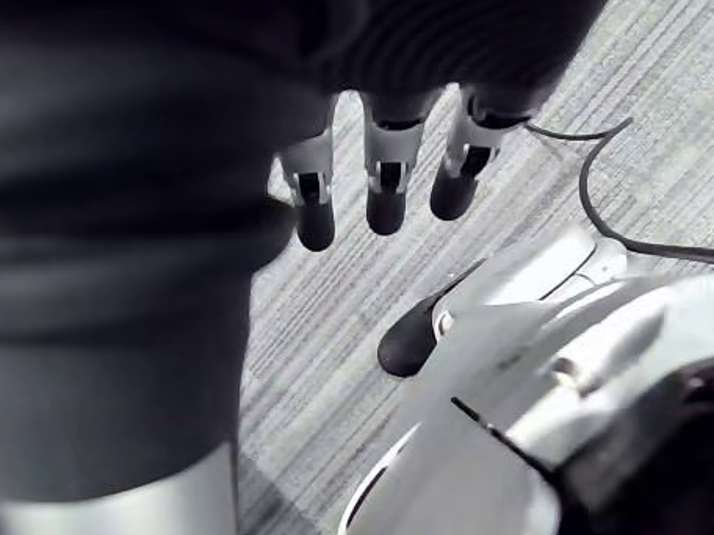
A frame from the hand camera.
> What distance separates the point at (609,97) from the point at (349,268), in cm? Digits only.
36.6
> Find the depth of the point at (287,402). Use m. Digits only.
0.651
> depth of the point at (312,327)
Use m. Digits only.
0.655
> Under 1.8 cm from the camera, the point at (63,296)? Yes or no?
No.
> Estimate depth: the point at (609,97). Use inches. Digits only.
23.8
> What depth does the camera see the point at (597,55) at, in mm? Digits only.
613
